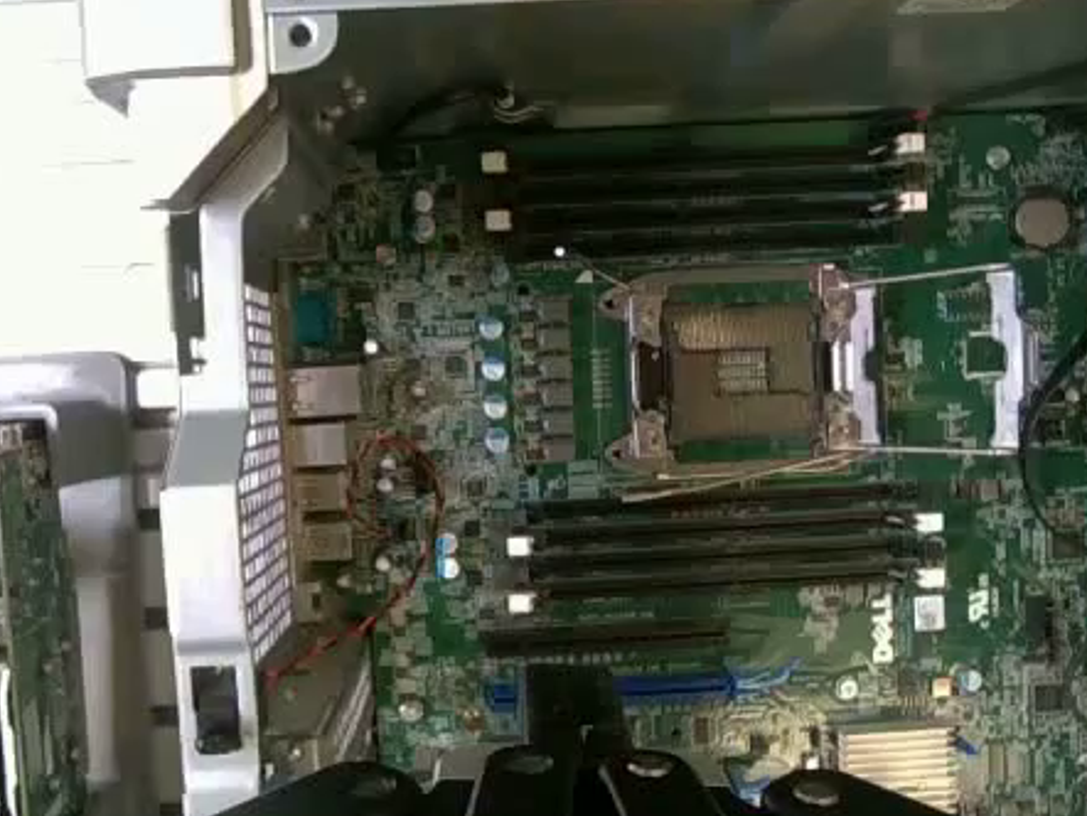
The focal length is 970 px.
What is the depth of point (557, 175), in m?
0.350
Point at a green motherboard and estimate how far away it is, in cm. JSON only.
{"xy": [807, 586], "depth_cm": 36.2}
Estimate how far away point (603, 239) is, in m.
0.354
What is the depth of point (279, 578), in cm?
28.3
